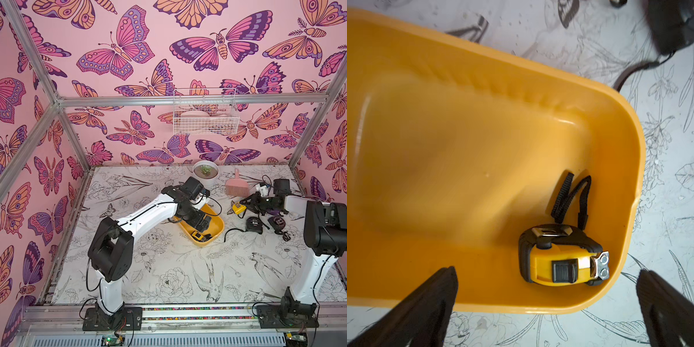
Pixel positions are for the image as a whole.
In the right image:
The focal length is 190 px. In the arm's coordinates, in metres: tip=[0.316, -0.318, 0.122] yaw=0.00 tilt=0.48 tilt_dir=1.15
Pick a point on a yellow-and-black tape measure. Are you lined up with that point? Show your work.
Yellow-and-black tape measure: pixel (562, 258)
Spot straight below the gripper: (531, 228)
Gap right in the image ≈ 0.019 m
Gap up in the image ≈ -0.013 m
Image right, in the arm's axes = (cos(yaw), sin(yaw)) = (cos(0.00), sin(0.00)) = (1.000, 0.000)
Image up, in the arm's axes = (-sin(yaw), cos(yaw)) = (0.000, 1.000)
Move = gap right · image right + gap up · image up = 0.019 · (1.000, 0.000) + (-0.013) · (0.000, 1.000) = (0.019, -0.013) m
Goal = tip + move = (0.316, -0.318) + (0.019, -0.013) = (0.335, -0.331) m
Length of the move = √(0.019² + (-0.013)²) = 0.023 m
Lined up (within 0.02 m)? 0.023 ≥ 0.02, so no
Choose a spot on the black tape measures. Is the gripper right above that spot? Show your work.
Black tape measures: pixel (685, 21)
Spot straight below the gripper: (531, 228)
Gap right in the image ≈ 0.142 m
Gap up in the image ≈ 0.175 m
Image right, in the arm's axes = (cos(yaw), sin(yaw)) = (cos(0.00), sin(0.00)) = (1.000, 0.000)
Image up, in the arm's axes = (-sin(yaw), cos(yaw)) = (0.000, 1.000)
Move = gap right · image right + gap up · image up = 0.142 · (1.000, 0.000) + 0.175 · (0.000, 1.000) = (0.142, 0.175) m
Goal = tip + move = (0.316, -0.318) + (0.142, 0.175) = (0.458, -0.143) m
Length of the move = √(0.142² + 0.175²) = 0.225 m
Lined up (within 0.02 m)? 0.225 ≥ 0.02, so no
